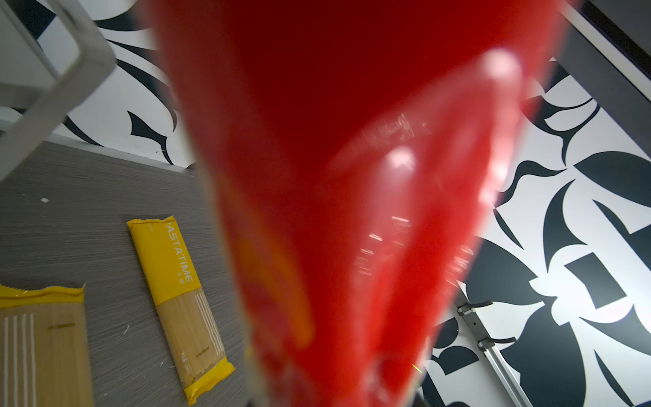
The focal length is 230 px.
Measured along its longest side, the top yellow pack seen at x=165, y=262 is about 5.6in.
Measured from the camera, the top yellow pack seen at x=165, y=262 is 16.3in away.
